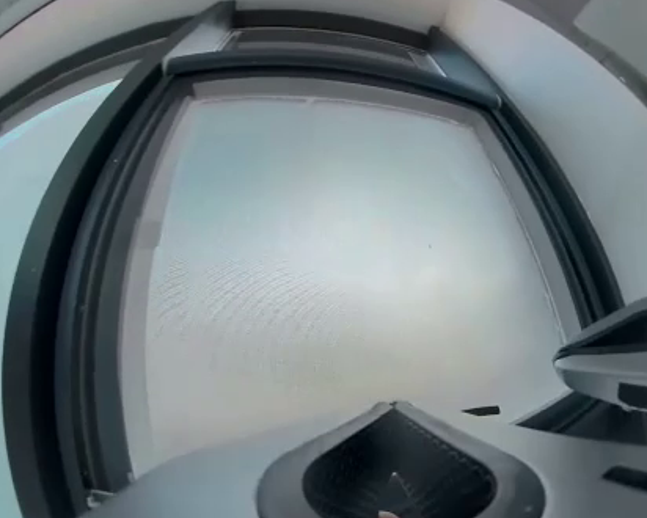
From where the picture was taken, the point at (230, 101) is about 0.528 metres away.
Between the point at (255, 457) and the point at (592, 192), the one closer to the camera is the point at (255, 457).
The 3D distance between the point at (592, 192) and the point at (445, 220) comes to 0.355 metres.
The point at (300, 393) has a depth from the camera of 0.267 metres.
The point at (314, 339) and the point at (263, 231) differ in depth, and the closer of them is the point at (314, 339).
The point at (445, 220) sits 0.405 metres from the camera.
